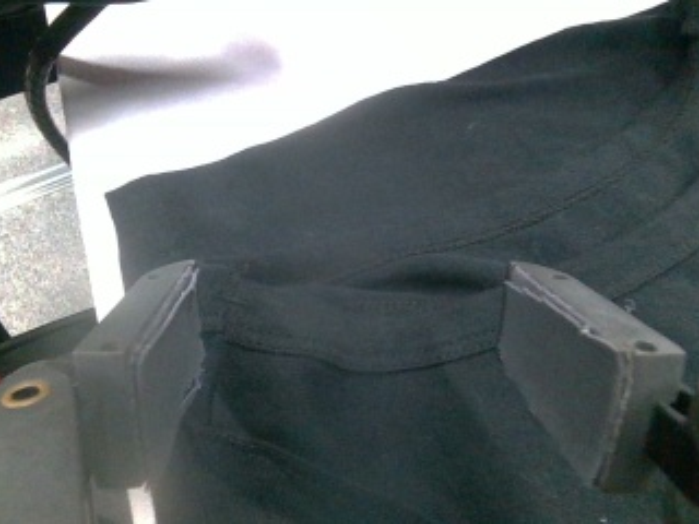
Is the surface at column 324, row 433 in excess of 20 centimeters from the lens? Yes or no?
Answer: No.
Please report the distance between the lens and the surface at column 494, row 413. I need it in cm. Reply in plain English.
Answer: Looking through the camera, the surface at column 494, row 413 is about 13 centimeters away.
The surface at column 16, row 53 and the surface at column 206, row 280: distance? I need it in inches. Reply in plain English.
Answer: Taking depth into account, the surface at column 16, row 53 and the surface at column 206, row 280 are 52 inches apart.
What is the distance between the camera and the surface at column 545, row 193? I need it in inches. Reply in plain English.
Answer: In camera coordinates, the surface at column 545, row 193 has a depth of 7 inches.
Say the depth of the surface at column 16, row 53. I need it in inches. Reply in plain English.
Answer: The distance from the camera to the surface at column 16, row 53 is 43 inches.
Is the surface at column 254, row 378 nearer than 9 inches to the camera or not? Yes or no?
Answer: Yes.
